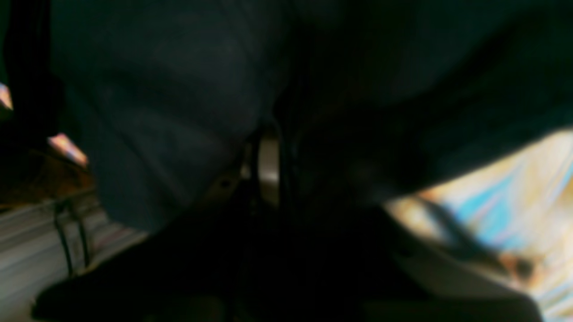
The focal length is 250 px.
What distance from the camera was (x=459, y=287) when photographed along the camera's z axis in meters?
0.046

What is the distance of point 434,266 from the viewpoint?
5.2cm
